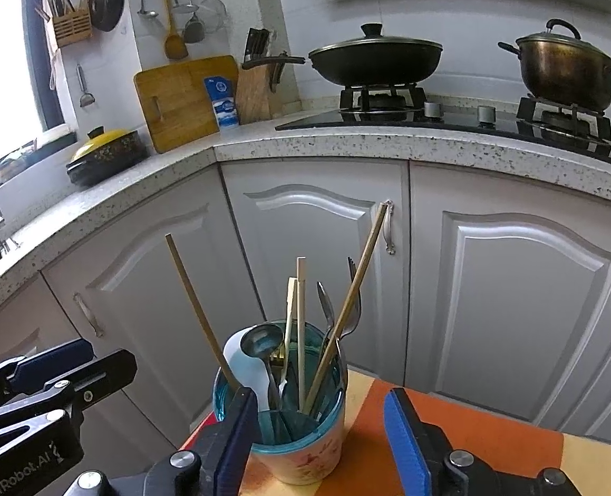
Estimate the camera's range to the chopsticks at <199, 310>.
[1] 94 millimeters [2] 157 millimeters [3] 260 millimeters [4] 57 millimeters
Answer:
[3] 260 millimeters
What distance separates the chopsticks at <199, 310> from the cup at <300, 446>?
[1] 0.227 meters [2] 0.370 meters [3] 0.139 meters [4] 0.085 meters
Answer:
[3] 0.139 meters
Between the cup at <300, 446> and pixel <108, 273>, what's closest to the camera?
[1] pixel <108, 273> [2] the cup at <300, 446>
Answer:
[2] the cup at <300, 446>
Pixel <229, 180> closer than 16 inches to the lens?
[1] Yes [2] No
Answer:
[2] No
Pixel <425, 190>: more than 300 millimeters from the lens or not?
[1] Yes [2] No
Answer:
[1] Yes
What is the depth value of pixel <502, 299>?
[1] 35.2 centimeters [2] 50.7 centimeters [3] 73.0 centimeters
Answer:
[2] 50.7 centimeters
